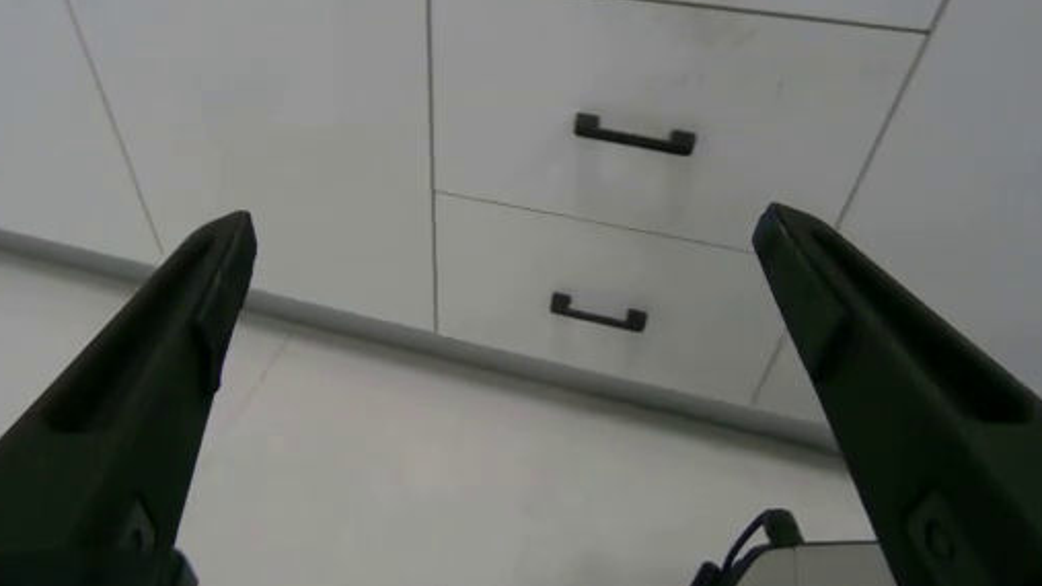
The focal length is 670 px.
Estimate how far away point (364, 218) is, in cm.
73.1
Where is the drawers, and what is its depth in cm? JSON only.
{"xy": [671, 120], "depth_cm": 56.1}
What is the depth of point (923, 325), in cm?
9.5
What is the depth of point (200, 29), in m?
0.644
